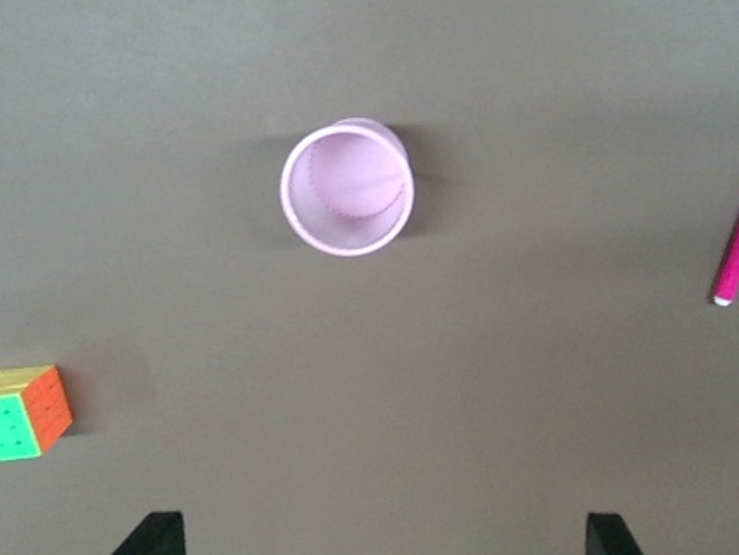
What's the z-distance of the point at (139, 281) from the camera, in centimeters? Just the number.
60.2
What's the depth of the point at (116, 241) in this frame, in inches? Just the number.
23.3
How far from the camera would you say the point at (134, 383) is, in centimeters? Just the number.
63.2
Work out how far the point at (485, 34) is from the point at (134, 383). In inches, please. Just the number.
16.9
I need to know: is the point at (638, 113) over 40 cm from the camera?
Yes.
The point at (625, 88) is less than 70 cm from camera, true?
Yes.
